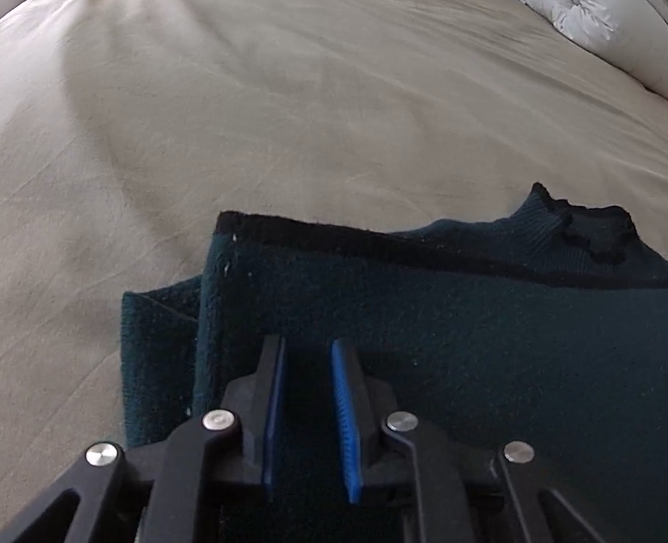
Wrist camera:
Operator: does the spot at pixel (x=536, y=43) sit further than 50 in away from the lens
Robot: no
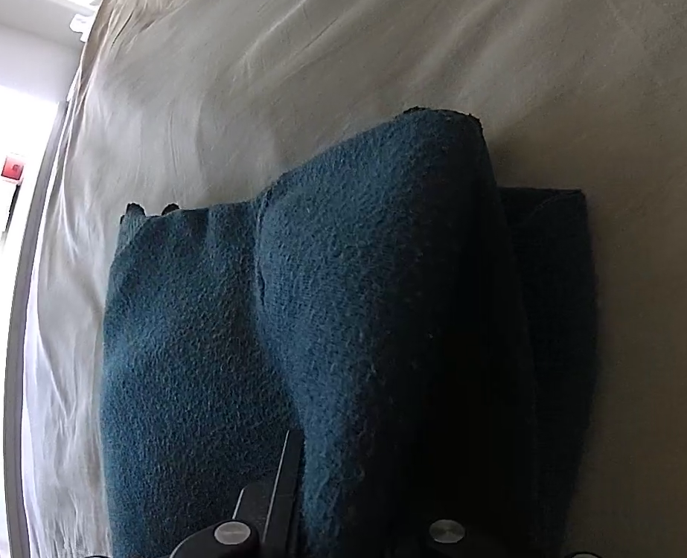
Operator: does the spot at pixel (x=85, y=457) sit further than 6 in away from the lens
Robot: yes
